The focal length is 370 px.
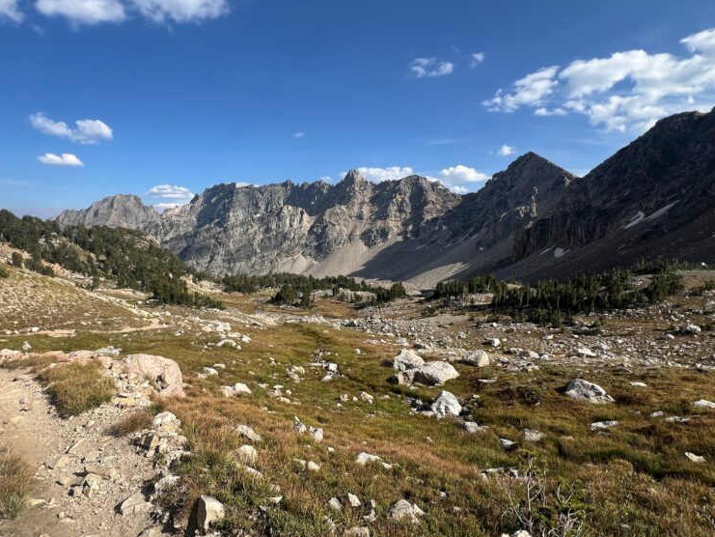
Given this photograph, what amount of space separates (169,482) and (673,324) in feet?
179

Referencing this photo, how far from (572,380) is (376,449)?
57.7 feet

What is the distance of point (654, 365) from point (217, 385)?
3391 cm

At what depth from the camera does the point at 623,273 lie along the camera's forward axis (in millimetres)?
65612

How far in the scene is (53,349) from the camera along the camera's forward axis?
969 inches

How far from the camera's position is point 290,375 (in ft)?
84.6

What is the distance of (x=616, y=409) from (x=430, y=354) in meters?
17.7

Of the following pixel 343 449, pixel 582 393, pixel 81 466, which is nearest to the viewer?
pixel 81 466

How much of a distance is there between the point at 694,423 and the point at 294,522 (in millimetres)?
17355

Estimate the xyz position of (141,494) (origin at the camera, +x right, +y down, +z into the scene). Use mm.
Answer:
(-4831, 4998, 7515)

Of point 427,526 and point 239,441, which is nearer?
point 427,526

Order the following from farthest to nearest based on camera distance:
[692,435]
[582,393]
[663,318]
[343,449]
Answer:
[663,318]
[582,393]
[692,435]
[343,449]

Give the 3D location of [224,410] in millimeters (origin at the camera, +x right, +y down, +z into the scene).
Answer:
(-5038, 5292, 12970)

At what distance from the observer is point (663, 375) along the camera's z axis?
27.5 m

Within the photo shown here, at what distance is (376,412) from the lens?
2011 cm

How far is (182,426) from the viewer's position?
1059 centimetres

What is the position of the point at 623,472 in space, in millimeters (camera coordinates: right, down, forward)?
(7464, 5901, 11567)

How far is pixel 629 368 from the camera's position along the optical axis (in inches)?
1225

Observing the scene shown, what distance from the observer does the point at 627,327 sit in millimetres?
47831

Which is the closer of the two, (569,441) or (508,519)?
(508,519)

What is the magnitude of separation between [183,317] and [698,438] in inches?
2366

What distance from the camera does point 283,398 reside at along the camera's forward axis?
19651 mm

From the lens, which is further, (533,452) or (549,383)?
(549,383)
